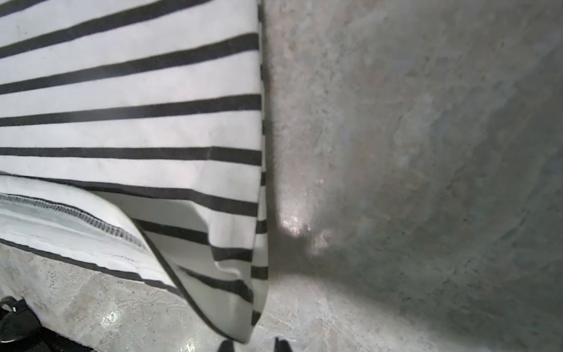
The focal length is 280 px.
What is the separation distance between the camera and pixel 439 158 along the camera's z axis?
9.2 cm

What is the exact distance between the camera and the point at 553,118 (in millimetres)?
82

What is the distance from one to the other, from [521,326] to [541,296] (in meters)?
0.01

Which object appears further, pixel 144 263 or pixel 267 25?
pixel 144 263

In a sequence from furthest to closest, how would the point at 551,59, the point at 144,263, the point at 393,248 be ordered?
the point at 144,263 → the point at 393,248 → the point at 551,59

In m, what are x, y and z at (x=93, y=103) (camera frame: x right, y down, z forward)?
(-0.091, -0.033, 0.127)

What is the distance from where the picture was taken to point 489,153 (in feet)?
0.29

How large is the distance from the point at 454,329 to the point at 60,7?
0.20m

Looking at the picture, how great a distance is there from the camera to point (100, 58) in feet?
0.39

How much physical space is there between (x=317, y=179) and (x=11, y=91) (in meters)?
0.18

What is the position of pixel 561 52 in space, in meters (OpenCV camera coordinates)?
(0.069, -0.028, 0.079)

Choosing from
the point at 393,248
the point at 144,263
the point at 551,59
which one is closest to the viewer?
the point at 551,59

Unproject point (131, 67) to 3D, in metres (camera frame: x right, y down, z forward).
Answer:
(-0.065, -0.043, 0.116)

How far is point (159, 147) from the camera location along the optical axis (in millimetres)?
120

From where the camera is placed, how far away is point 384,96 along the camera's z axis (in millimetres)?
94

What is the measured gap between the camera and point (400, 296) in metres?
0.10

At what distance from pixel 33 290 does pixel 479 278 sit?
12.05 inches

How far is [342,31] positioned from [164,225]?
0.11 meters

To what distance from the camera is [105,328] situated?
0.602 feet

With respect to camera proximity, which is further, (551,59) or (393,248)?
(393,248)

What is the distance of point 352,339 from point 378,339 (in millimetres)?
10

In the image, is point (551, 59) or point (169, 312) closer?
point (551, 59)

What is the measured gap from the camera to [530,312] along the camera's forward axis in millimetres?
93
